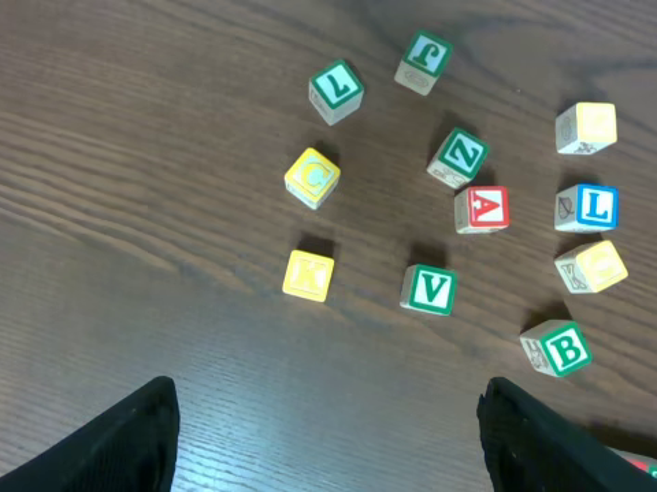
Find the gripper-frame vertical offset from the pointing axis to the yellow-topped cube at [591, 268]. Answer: 81 millimeters down
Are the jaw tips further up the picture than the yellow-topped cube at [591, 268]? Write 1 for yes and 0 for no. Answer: 0
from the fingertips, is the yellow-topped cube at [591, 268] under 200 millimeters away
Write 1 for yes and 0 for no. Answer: 0
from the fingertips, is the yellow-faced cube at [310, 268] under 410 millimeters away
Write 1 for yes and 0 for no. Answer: 1
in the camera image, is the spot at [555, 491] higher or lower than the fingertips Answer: lower
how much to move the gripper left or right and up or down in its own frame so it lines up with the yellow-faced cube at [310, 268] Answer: 11 millimeters left, 76 millimeters down
